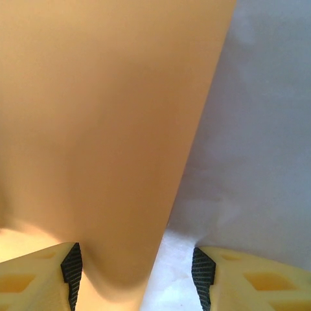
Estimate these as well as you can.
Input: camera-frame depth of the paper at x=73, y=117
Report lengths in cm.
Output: Approx. 8.2cm.
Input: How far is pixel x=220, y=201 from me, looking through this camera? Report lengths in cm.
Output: Approx. 8.3cm.
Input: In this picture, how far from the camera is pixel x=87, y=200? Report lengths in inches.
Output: Approx. 3.6in.
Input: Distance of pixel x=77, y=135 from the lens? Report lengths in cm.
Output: Approx. 8.4cm.
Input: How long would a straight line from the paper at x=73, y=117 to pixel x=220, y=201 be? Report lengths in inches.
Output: Approx. 2.2in.
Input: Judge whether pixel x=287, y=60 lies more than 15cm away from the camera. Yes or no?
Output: No.
